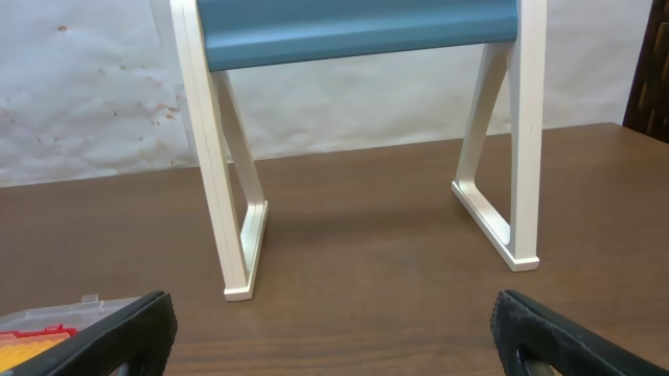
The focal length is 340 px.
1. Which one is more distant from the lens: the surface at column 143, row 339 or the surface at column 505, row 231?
The surface at column 505, row 231
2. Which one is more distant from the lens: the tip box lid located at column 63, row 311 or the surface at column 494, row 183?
The surface at column 494, row 183
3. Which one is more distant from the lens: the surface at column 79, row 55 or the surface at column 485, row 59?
The surface at column 79, row 55
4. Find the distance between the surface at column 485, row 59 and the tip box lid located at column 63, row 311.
Approximately 19.7 inches
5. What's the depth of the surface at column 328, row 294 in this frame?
Approximately 13.2 inches
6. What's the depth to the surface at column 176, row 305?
Approximately 13.3 inches
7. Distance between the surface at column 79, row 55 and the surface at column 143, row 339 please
Approximately 24.7 inches
